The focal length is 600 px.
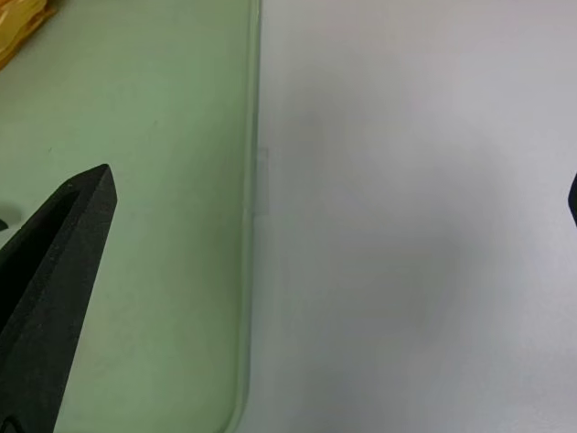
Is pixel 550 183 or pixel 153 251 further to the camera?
pixel 153 251

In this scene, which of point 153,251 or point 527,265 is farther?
point 153,251

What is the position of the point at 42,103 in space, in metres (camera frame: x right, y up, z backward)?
(-0.129, 0.059, -0.310)

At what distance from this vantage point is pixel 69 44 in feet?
1.024

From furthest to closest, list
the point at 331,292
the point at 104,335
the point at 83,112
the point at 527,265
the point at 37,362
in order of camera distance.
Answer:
the point at 83,112 > the point at 104,335 > the point at 331,292 > the point at 527,265 > the point at 37,362

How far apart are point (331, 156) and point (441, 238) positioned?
59mm

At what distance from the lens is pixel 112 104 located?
29.7cm

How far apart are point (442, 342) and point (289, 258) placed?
7.2 centimetres

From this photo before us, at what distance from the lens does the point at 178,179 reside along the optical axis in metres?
0.279

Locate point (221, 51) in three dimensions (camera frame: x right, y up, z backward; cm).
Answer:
(-3.2, 7.9, -28.5)

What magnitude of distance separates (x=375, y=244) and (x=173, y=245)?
0.093m

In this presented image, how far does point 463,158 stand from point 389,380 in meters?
0.095

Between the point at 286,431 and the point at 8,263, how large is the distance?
0.590 ft

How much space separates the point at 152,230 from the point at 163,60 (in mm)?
85

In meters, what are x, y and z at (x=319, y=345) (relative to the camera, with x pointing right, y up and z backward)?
(0.013, -0.053, -0.246)

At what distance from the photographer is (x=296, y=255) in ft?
0.842

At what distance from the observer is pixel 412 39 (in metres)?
0.260

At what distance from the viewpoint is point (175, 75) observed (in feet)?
0.950

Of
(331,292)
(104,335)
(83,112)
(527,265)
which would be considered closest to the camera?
(527,265)

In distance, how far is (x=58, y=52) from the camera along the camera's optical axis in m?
0.313

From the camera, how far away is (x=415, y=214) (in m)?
0.245

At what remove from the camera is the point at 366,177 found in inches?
10.01
